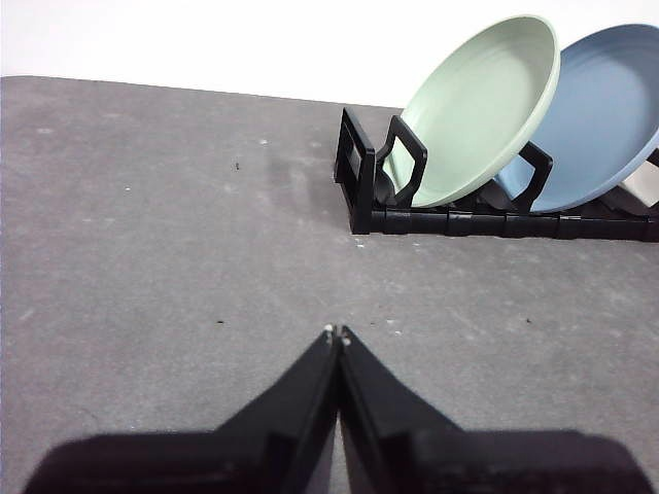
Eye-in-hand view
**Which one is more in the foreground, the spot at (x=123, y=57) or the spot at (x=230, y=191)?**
the spot at (x=230, y=191)

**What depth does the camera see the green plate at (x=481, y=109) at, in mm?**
about 455 mm

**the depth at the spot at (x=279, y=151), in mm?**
about 557 mm

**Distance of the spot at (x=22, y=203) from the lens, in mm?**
about 392 mm

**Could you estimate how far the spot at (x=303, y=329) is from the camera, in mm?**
about 308 mm

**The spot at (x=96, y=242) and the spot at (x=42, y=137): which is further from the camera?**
the spot at (x=42, y=137)

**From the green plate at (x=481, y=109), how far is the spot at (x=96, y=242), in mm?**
about 362 mm

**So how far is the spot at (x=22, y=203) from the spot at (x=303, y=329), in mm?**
about 270 mm

